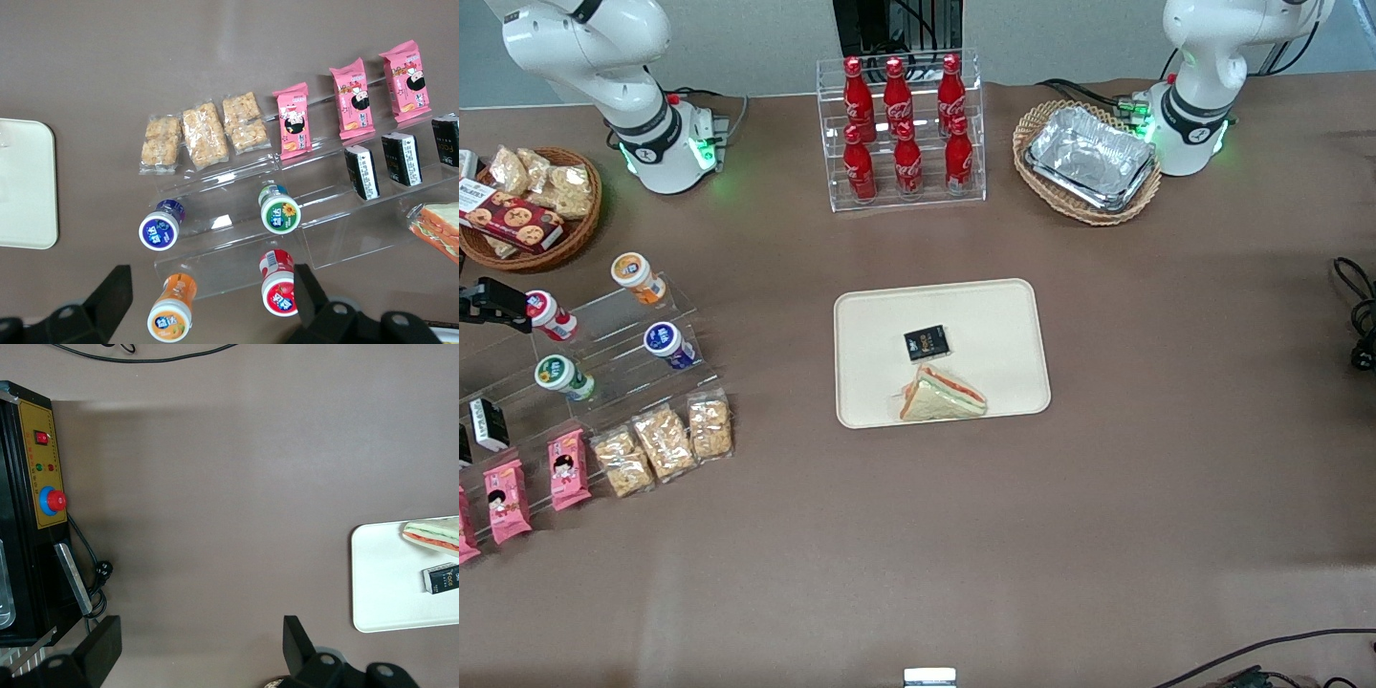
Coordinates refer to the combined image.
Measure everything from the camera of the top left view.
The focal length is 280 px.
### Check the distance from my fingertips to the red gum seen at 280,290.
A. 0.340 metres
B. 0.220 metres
B. 0.220 metres

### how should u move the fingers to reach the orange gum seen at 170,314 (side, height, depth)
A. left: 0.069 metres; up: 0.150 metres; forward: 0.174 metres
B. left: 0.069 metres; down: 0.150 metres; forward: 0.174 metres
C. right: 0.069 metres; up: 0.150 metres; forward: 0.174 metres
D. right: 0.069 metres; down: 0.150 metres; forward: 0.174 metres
B. left: 0.069 metres; down: 0.150 metres; forward: 0.174 metres

